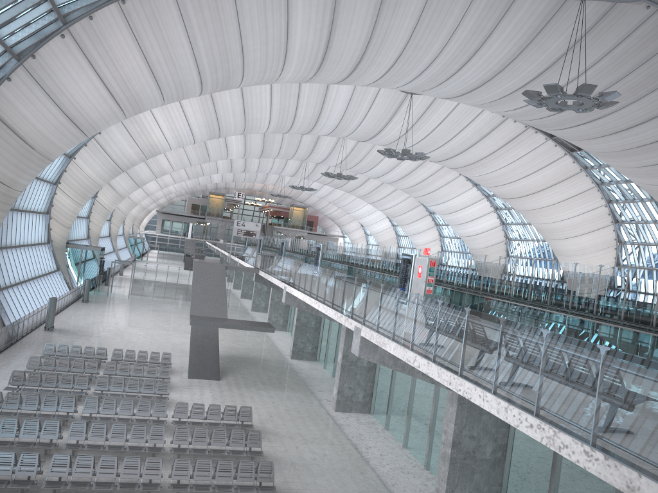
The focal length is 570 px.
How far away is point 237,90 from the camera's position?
1643 inches

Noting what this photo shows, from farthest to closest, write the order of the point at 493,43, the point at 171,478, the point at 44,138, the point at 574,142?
the point at 574,142 > the point at 493,43 > the point at 44,138 > the point at 171,478

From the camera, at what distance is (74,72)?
78.8 ft

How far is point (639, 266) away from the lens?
169ft

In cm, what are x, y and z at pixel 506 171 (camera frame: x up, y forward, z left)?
(680, 5134, -1595)

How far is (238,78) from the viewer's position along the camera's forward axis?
29.4m

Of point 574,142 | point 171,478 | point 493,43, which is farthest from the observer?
point 574,142

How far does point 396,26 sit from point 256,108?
19.3 meters

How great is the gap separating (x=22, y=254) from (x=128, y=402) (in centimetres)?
2147

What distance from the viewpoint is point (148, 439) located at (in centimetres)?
1633

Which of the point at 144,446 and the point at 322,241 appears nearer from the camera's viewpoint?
the point at 144,446

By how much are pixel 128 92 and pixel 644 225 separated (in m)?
43.0

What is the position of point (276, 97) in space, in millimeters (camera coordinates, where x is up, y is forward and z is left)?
(11282, 43219, 3972)

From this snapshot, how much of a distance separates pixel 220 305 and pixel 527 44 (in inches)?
776

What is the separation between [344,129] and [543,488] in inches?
1555

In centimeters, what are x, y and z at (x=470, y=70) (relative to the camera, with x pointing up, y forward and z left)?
(946, 3068, -763)

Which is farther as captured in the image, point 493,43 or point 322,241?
point 322,241

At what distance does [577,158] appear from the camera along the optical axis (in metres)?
47.5

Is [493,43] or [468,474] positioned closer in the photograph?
[468,474]

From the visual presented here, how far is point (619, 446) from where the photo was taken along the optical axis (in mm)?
5552

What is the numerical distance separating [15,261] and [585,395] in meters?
35.0

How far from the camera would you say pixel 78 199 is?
4412cm

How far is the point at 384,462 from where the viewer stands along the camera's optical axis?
61.7ft
